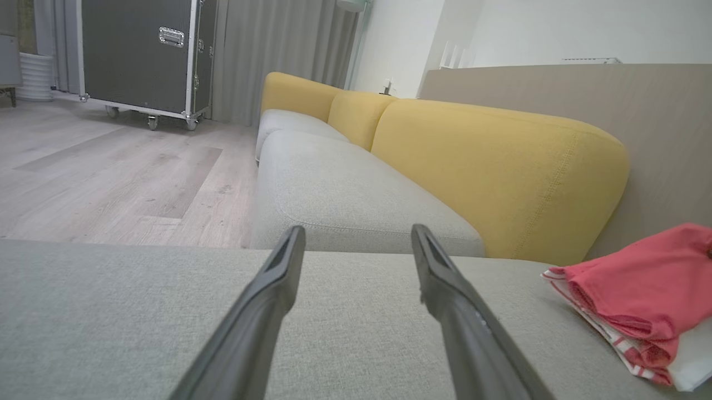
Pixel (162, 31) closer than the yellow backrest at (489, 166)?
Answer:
No.
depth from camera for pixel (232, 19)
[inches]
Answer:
Roughly 111.4 inches.
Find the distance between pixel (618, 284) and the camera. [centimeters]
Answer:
Roughly 31.4 centimeters.
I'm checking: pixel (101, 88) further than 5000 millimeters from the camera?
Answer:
No.
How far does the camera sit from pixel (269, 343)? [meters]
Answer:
Roughly 0.068 meters.
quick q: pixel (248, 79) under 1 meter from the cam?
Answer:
No.
